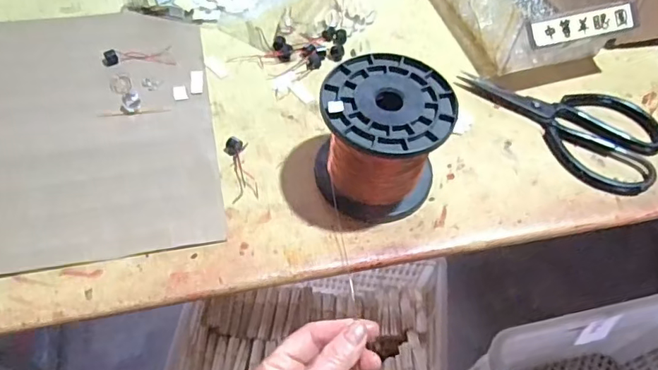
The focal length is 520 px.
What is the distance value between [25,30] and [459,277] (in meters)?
0.938

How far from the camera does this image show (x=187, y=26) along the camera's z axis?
52.7 centimetres

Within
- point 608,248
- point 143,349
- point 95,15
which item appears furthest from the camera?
point 608,248

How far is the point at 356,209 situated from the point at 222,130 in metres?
0.140

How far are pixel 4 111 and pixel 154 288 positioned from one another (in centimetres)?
22.0

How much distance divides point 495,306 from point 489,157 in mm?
822

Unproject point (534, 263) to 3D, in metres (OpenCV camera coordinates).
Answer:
(0.486, 0.186, 1.240)

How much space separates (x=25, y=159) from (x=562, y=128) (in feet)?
1.507

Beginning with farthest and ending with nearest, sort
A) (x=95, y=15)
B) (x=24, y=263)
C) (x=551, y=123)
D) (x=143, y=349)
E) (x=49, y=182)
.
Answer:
(x=143, y=349)
(x=95, y=15)
(x=551, y=123)
(x=49, y=182)
(x=24, y=263)

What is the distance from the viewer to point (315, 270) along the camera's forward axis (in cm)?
38.4

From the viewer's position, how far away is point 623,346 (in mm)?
1064

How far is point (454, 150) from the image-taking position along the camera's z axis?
1.522ft

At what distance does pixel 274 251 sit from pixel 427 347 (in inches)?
25.29

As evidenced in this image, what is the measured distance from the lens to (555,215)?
1.396 feet

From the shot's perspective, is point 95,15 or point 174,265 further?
point 95,15

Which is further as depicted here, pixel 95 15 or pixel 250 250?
pixel 95 15

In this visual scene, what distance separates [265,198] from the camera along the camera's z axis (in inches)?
16.47

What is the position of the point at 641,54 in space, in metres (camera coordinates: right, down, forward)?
(0.326, -0.136, 0.546)

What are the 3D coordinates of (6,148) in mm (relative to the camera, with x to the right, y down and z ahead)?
(-258, -29, 419)

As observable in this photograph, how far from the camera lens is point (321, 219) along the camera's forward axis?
16.18 inches

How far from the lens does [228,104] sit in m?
0.474

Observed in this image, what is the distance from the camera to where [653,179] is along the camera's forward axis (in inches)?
17.76

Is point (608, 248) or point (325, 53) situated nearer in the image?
point (325, 53)
